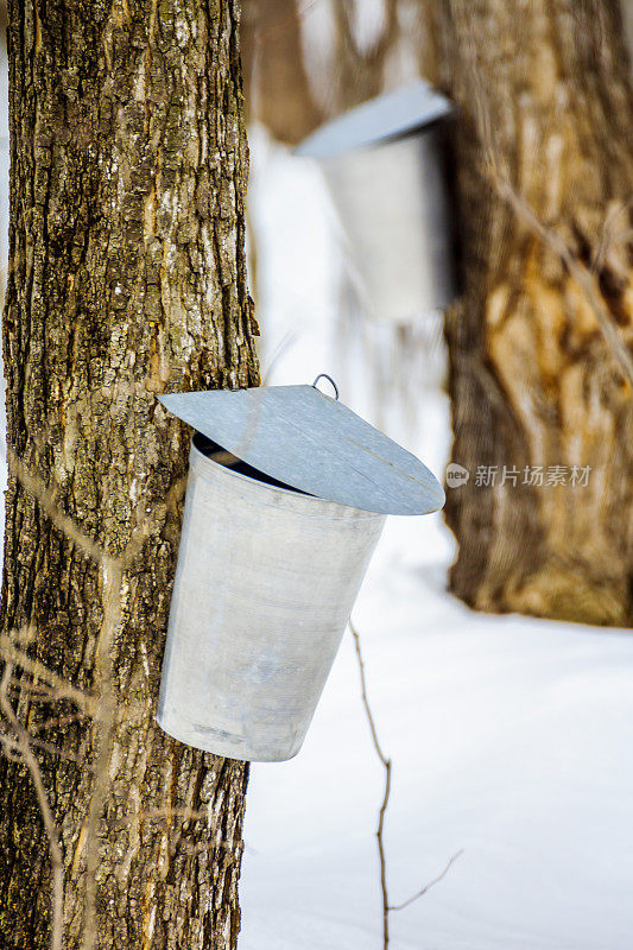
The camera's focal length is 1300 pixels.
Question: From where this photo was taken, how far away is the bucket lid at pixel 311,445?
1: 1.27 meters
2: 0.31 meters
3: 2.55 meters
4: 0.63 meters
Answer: 1

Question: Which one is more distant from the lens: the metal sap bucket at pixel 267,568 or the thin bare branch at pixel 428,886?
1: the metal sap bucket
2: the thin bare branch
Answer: 2

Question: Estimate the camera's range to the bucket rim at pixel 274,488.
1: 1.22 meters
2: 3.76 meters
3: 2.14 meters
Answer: 1

